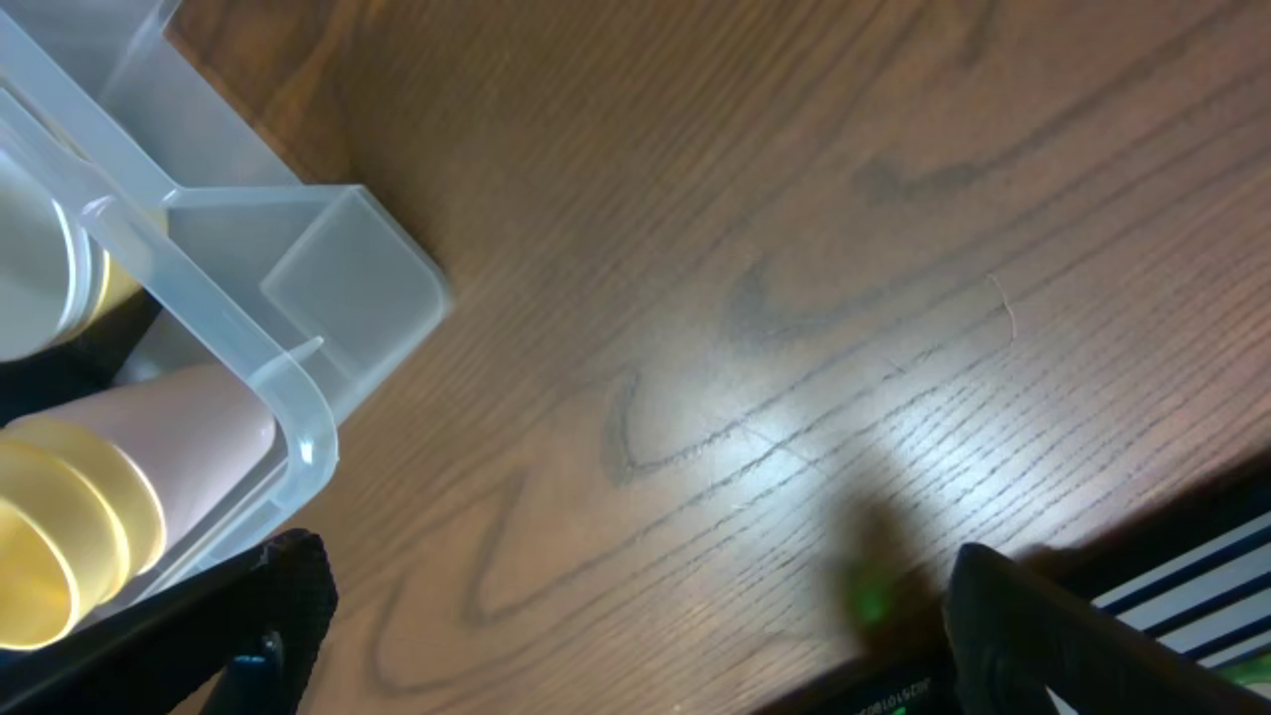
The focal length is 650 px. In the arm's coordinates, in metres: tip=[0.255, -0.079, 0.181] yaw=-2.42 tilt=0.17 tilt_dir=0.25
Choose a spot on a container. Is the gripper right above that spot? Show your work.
Container: pixel (292, 281)
Spot straight below the gripper: (699, 282)
Error right in the image ≈ -0.192 m
Error up in the image ≈ -0.008 m
Image right, in the arm's axes = (cos(yaw), sin(yaw)) = (cos(-2.42), sin(-2.42)) = (-0.751, -0.661)
Image up, in the arm's axes = (-sin(yaw), cos(yaw)) = (0.661, -0.751)
Move = error right * image right + error up * image up = -0.192 * (-0.751, -0.661) + (-0.008) * (0.661, -0.751) = (0.139, 0.133) m
Goal = tip + move = (0.255, -0.079) + (0.139, 0.133) = (0.394, 0.054) m
Length of the move = sqrt(0.139^2 + 0.133^2) = 0.192 m
Lined up (within 0.02 m)? 0.192 >= 0.02, so no
